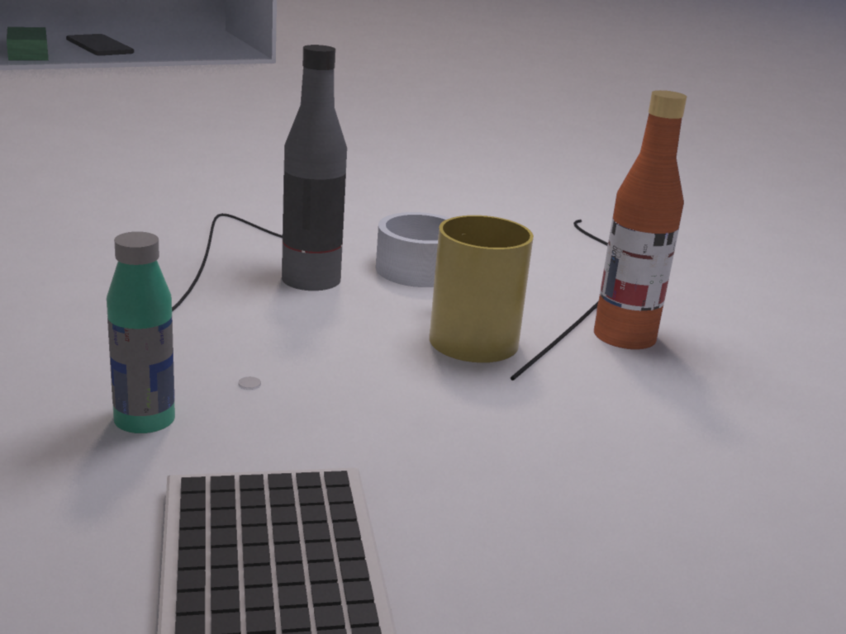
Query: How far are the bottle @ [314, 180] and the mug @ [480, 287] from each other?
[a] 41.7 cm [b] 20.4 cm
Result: [b]
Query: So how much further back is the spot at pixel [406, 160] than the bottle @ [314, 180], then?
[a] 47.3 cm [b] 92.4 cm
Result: [a]
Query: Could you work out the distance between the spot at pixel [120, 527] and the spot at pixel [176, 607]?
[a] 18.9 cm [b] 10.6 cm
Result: [b]
